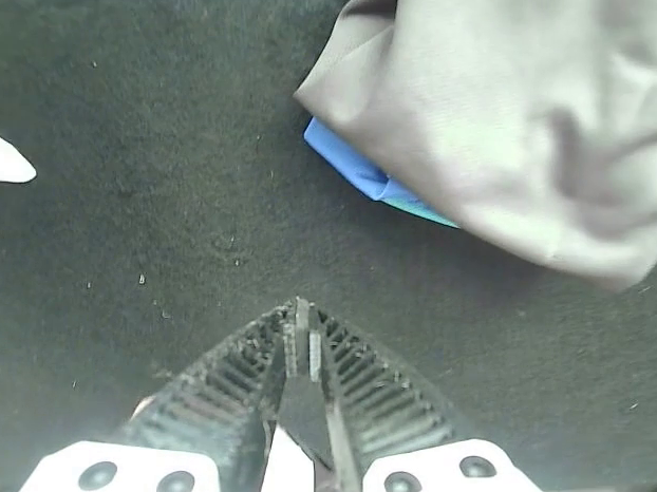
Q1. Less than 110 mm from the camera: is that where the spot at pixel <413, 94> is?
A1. No

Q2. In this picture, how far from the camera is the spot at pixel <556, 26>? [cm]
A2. 18.9

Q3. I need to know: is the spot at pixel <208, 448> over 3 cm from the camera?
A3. Yes

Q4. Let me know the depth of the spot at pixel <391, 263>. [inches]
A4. 10.1

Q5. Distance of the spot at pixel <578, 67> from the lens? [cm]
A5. 19.5

